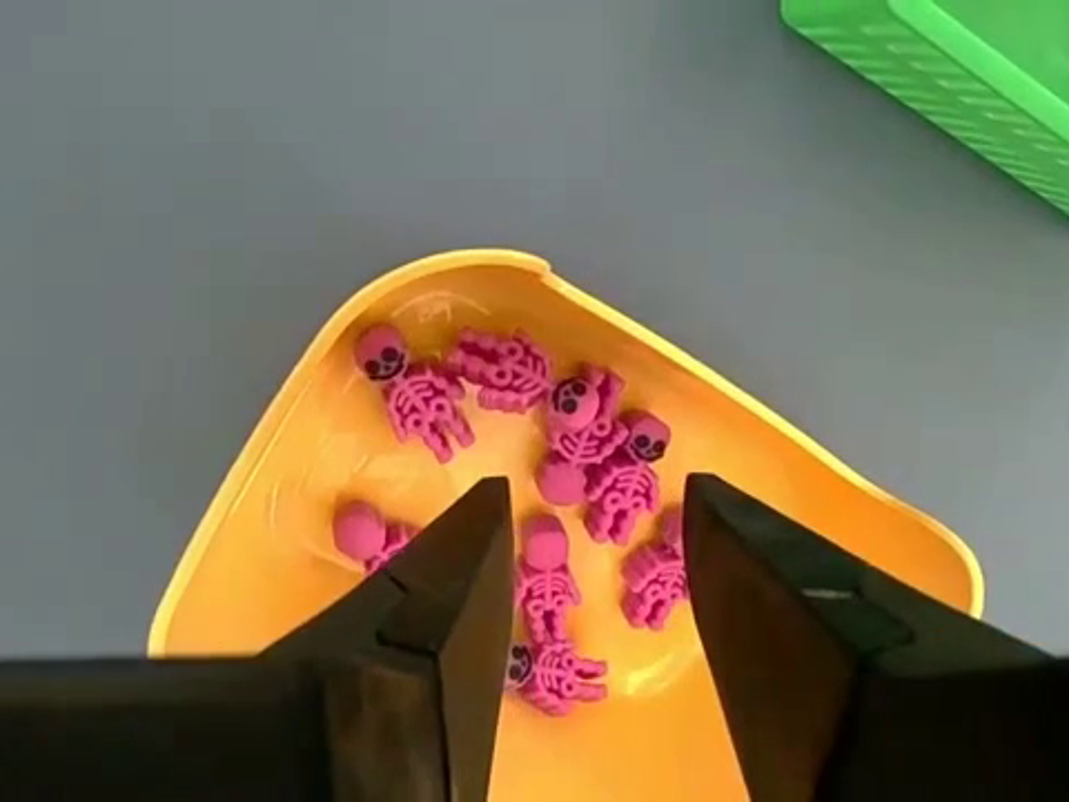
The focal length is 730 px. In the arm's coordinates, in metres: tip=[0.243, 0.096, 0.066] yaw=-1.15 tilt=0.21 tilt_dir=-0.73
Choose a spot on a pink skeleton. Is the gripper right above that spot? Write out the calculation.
Pink skeleton: pixel (424, 390)
Going straight down, the gripper lands at: (520, 413)
Offset right in the picture ≈ -0.022 m
Offset up in the picture ≈ 0.007 m
Picture right, in the arm's axes = (cos(yaw), sin(yaw)) = (cos(-1.15), sin(-1.15)) = (0.408, -0.913)
Picture up, in the arm's axes = (-sin(yaw), cos(yaw)) = (0.913, 0.408)
Move = offset right · picture right + offset up · picture up = -0.022 · (0.408, -0.913) + 0.007 · (0.913, 0.408) = (-0.003, 0.023) m
Target = tip + move = (0.243, 0.096) + (-0.003, 0.023) = (0.240, 0.119) m
Length of the move = √((-0.003)² + 0.023²) = 0.023 m
Lined up (within 0.02 m)? 0.023 ≥ 0.02, so no
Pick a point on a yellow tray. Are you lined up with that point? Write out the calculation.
Yellow tray: pixel (266, 571)
Going straight down, the gripper lands at: (520, 413)
Offset right in the picture ≈ -0.058 m
Offset up in the picture ≈ -0.031 m
Picture right, in the arm's axes = (cos(yaw), sin(yaw)) = (cos(-1.15), sin(-1.15)) = (0.408, -0.913)
Picture up, in the arm's axes = (-sin(yaw), cos(yaw)) = (0.913, 0.408)
Move = offset right · picture right + offset up · picture up = -0.058 · (0.408, -0.913) + (-0.031) · (0.913, 0.408) = (-0.052, 0.040) m
Target = tip + move = (0.243, 0.096) + (-0.052, 0.040) = (0.191, 0.136) m
Length of the move = √((-0.052)² + 0.040²) = 0.066 m
Lined up (within 0.02 m)? 0.066 ≥ 0.02, so no
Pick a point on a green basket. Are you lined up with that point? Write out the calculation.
Green basket: pixel (998, 87)
Going straight down, the gripper lands at: (520, 413)
Offset right in the picture ≈ 0.074 m
Offset up in the picture ≈ 0.065 m
Picture right, in the arm's axes = (cos(yaw), sin(yaw)) = (cos(-1.15), sin(-1.15)) = (0.408, -0.913)
Picture up, in the arm's axes = (-sin(yaw), cos(yaw)) = (0.913, 0.408)
Move = offset right · picture right + offset up · picture up = 0.074 · (0.408, -0.913) + 0.065 · (0.913, 0.408) = (0.090, -0.041) m
Target = tip + move = (0.243, 0.096) + (0.090, -0.041) = (0.333, 0.055) m
Length of the move = √(0.090² + (-0.041)²) = 0.099 m
Lined up (within 0.02 m)? 0.099 ≥ 0.02, so no
